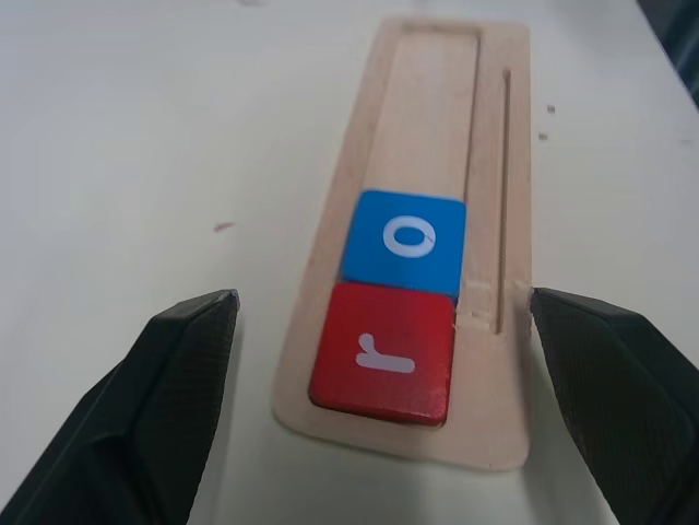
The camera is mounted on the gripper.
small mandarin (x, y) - Not in this picture.
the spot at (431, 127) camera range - 15.0 cm.
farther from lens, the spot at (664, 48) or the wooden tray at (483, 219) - The spot at (664, 48).
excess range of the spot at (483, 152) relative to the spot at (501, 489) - 4.8 cm.
